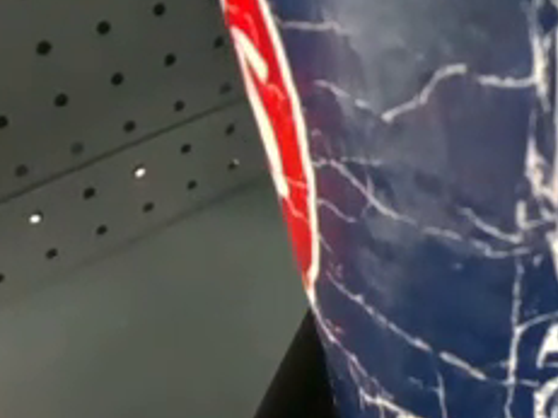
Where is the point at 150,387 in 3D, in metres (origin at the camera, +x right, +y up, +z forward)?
(-0.053, -0.075, 0.351)

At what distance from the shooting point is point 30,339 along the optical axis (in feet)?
1.213

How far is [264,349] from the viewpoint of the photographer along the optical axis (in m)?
0.364

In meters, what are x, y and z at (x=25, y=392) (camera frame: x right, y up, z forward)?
(-0.101, -0.076, 0.351)

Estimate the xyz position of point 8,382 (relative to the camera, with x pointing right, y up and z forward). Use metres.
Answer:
(-0.108, -0.072, 0.354)

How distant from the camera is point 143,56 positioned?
0.357 m

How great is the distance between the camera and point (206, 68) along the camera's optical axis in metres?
0.380

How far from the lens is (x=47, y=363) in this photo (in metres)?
0.361

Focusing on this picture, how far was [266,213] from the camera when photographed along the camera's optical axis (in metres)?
0.429

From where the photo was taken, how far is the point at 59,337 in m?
0.371

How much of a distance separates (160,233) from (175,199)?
2.0 centimetres

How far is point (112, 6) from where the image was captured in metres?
0.337

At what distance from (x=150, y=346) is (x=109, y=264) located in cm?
5.4

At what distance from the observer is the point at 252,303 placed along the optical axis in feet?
1.260

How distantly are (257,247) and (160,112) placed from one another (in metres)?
0.081
